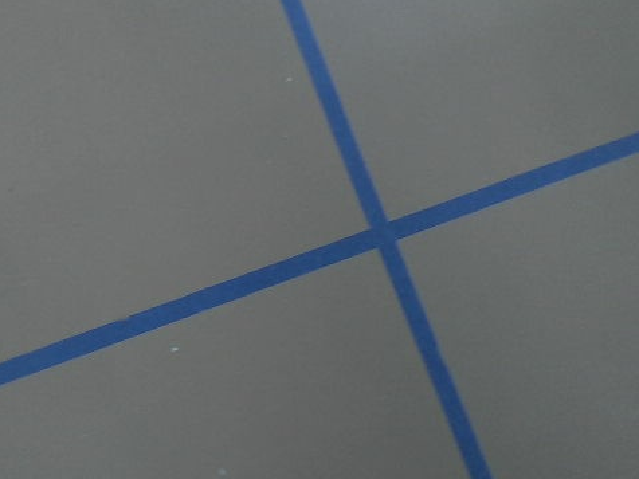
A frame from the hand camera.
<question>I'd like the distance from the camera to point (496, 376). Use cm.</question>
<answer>32 cm</answer>
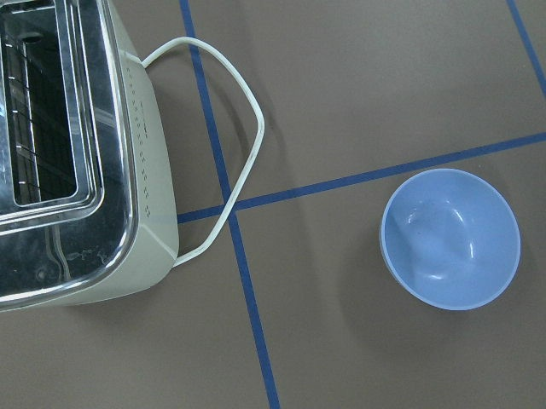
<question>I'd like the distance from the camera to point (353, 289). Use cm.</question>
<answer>42 cm</answer>
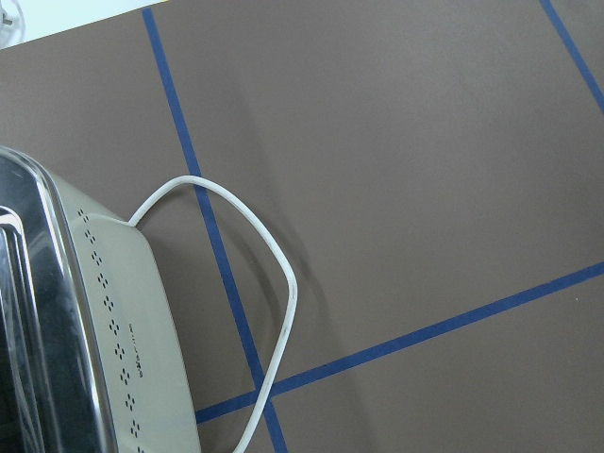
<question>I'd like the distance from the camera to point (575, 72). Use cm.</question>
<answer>44 cm</answer>
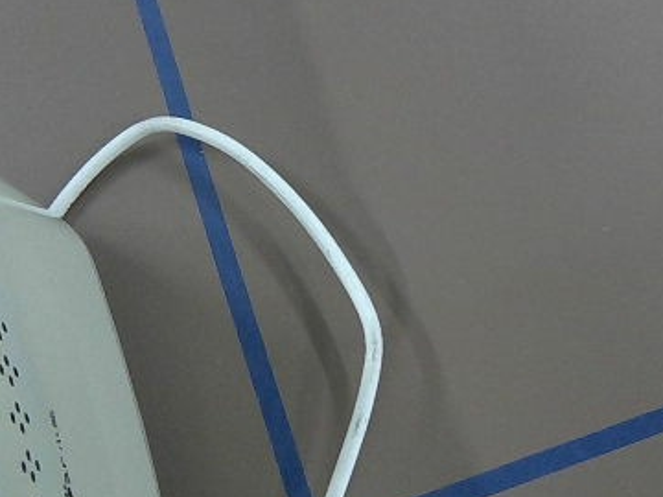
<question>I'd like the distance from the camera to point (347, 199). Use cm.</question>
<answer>40 cm</answer>
